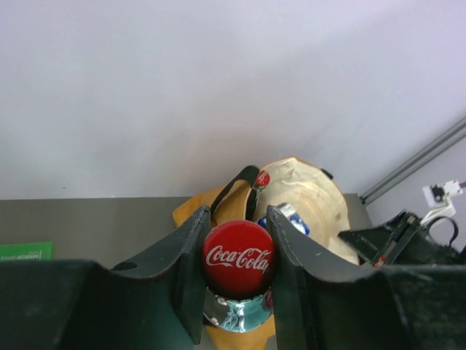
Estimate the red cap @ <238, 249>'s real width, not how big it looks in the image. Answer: 2.4 centimeters
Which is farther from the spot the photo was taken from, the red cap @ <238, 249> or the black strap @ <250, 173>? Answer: The black strap
